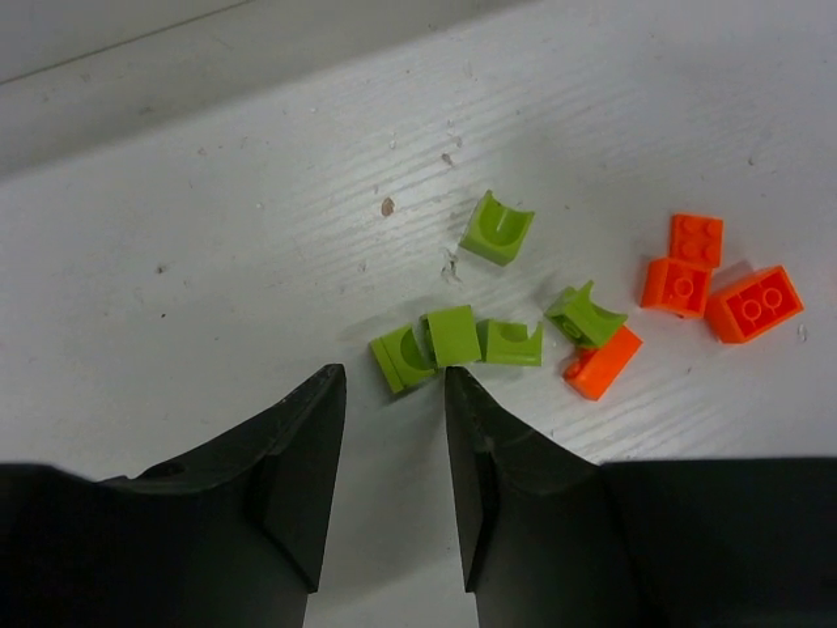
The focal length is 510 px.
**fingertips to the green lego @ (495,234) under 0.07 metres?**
yes

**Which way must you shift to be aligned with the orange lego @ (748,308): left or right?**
right

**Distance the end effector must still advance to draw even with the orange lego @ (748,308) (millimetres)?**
21

